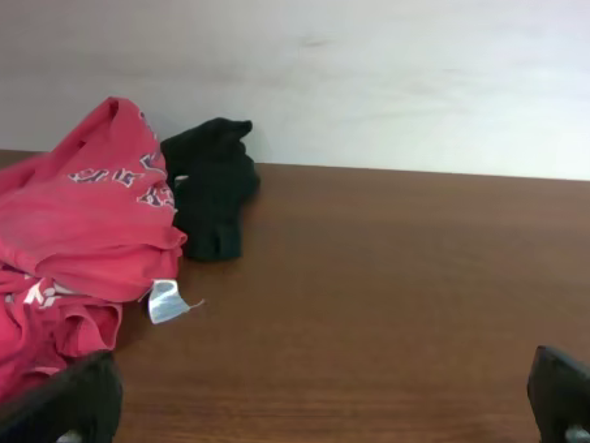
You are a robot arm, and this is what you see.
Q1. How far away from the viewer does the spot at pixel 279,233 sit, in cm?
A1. 46 centimeters.

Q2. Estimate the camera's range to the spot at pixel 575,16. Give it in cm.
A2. 49 centimeters.

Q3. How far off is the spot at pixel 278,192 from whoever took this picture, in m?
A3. 0.54 meters.

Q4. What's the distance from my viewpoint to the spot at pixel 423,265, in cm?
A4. 41 centimeters.

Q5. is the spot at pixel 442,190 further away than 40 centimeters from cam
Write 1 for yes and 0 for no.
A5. 1

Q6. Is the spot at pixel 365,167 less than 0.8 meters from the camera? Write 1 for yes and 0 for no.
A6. 1

